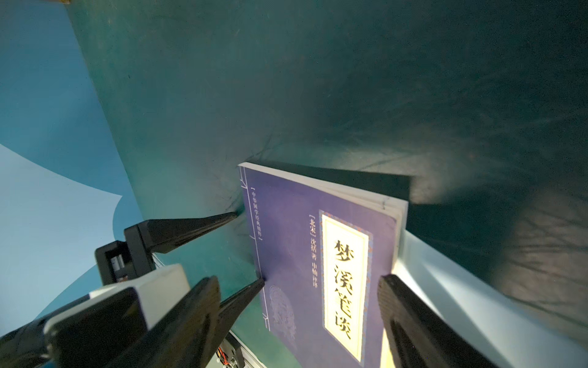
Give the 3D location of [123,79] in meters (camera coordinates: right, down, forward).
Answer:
(-0.250, -0.134, 0.303)

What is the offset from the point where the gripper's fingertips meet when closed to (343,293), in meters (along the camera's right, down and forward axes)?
(0.032, 0.020, 0.039)

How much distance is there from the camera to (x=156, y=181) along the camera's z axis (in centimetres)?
34.7

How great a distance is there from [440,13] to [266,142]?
0.368ft

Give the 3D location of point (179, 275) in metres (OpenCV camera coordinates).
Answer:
(-0.057, 0.046, 0.103)

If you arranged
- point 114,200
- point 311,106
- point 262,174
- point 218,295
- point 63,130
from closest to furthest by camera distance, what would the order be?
point 218,295
point 311,106
point 262,174
point 63,130
point 114,200

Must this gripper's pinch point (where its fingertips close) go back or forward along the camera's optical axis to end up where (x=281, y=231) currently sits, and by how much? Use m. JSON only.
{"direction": "forward", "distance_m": 0.066}

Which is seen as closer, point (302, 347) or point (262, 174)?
point (262, 174)

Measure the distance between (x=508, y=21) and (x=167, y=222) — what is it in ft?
0.721

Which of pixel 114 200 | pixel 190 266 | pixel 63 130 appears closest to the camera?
pixel 190 266

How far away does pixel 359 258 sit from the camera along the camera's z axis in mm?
117

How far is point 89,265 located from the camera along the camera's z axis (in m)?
0.491

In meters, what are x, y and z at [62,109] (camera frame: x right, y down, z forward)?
(-0.464, -0.125, 0.413)

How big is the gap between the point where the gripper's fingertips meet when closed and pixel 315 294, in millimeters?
69

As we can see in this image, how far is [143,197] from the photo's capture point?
43.9 centimetres

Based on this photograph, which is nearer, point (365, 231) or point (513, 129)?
point (513, 129)

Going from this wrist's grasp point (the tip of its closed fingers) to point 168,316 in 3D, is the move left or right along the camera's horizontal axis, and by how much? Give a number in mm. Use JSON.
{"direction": "left", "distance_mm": 43}

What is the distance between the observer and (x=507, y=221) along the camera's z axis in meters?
0.083

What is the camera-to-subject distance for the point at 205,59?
0.555ft

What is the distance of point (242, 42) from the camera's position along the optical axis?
0.461 ft

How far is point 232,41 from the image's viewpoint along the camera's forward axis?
0.145 m

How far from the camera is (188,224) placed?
0.182 meters

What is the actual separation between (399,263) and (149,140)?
34.6 centimetres

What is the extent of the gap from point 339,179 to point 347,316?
0.288 feet

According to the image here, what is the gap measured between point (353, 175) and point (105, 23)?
392 millimetres

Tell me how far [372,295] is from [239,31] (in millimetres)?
177

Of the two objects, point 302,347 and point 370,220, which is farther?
point 302,347
